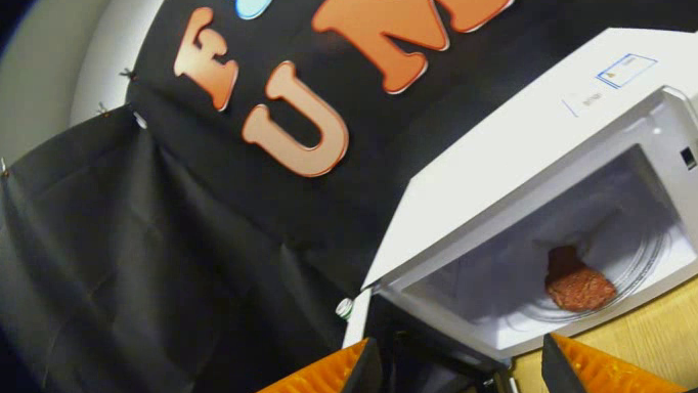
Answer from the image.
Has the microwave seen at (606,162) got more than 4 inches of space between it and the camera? Yes.
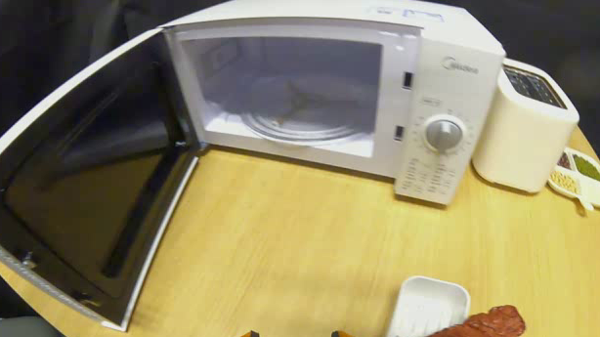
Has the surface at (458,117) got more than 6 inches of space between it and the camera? Yes.
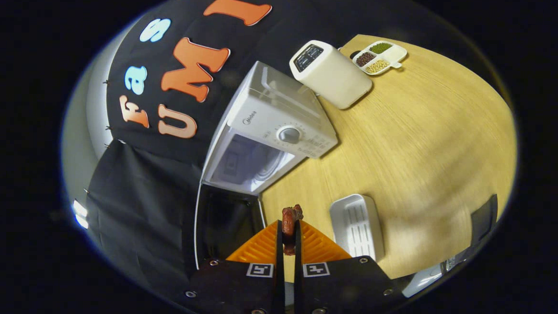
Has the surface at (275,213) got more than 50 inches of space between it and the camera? No.
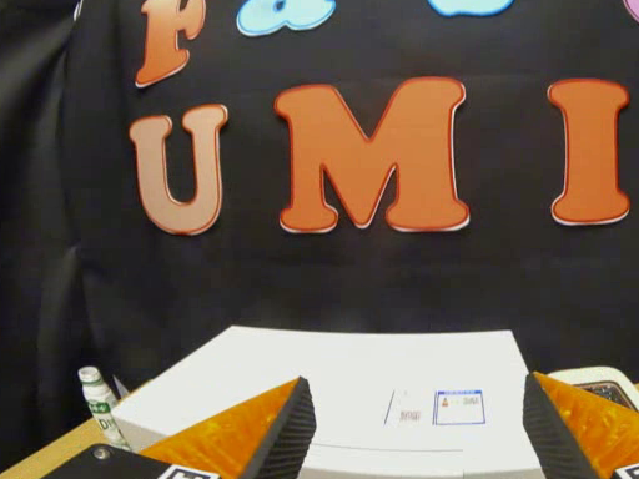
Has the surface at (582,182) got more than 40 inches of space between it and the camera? No.
